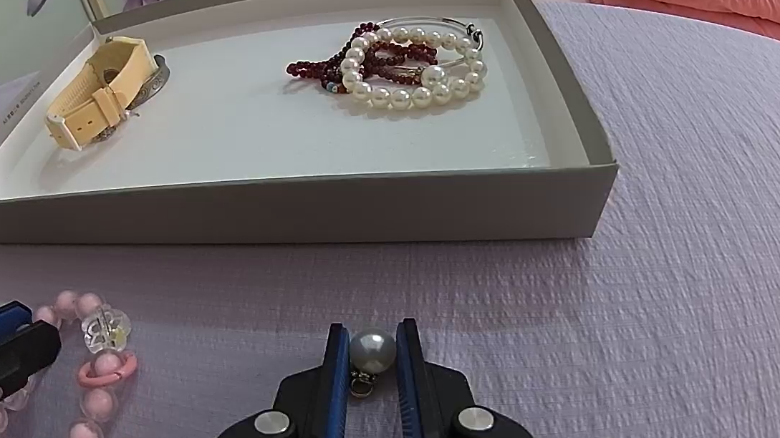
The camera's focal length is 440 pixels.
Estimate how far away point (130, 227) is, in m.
0.151
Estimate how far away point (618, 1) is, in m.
0.834
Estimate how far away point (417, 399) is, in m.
0.087
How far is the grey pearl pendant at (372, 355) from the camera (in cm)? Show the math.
Real size ≈ 1.3 cm
Opposite edges: (372, 329), (372, 374)
Size in the image = 374 - 329 = 45 px
Depth = focal length × real size / size in the image = 440 × 1.3 / 45 = 12.7 cm
